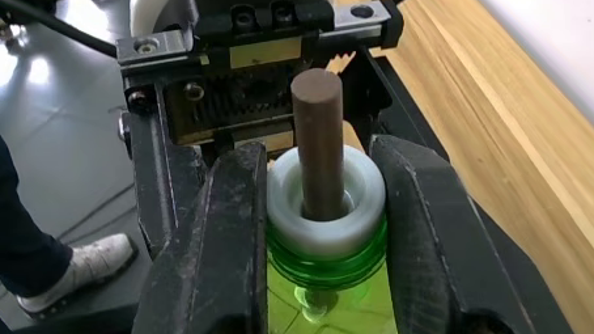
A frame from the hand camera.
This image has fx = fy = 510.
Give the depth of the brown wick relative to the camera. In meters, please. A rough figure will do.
0.08
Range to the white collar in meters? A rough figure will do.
0.08
